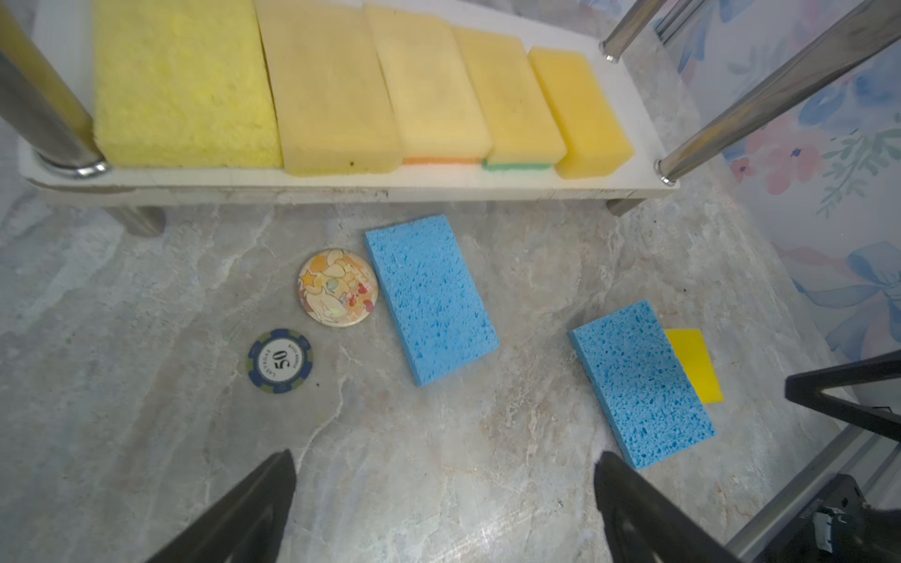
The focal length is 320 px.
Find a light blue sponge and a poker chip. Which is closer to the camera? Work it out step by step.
Light blue sponge: at (655, 413), depth ≈ 27.7 cm
Poker chip: at (279, 358), depth ≈ 21.2 cm
Comparison: 21.2 < 27.7
Closer to the camera: poker chip
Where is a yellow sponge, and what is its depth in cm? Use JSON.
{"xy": [183, 98], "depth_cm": 16.2}
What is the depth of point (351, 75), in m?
0.201
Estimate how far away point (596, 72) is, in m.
0.356
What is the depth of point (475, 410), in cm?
25.1
